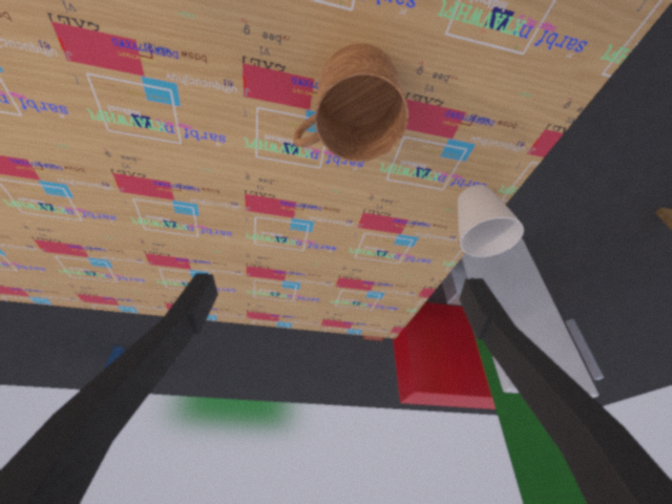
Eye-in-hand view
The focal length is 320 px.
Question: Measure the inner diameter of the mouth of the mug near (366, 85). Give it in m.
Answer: 0.09

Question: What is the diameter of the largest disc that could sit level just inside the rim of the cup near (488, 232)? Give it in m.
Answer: 0.08

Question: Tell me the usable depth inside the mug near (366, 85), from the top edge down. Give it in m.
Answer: 0.08

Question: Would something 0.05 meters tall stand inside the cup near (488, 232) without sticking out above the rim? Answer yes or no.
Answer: yes

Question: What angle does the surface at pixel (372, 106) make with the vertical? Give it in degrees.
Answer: 90

